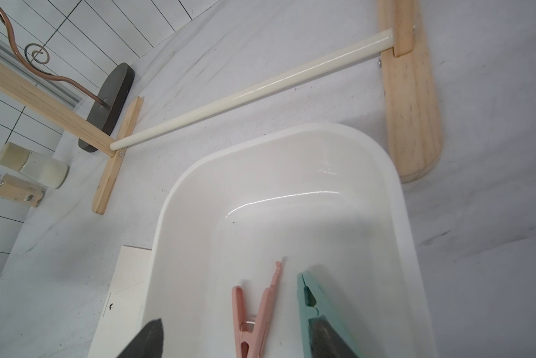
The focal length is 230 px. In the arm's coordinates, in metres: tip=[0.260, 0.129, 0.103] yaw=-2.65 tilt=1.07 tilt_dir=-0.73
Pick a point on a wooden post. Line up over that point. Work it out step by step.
Wooden post: pixel (410, 94)
Where the gripper would land: (301, 335)
Error right in the image ≈ 0.104 m
Error up in the image ≈ 0.143 m
Image right, in the arm's axes = (cos(yaw), sin(yaw)) = (cos(-2.65), sin(-2.65)) = (-0.882, -0.472)
Image up, in the arm's axes = (-sin(yaw), cos(yaw)) = (0.472, -0.882)
Move = error right × image right + error up × image up = 0.104 × (-0.882, -0.472) + 0.143 × (0.472, -0.882) = (-0.024, -0.175) m
New position = tip + move = (0.260, 0.129) + (-0.024, -0.175) = (0.236, -0.046) m
Length of the move = √((-0.024)² + (-0.175)²) = 0.177 m
Lined up already (within 0.02 m)? 0.177 ≥ 0.02, so no
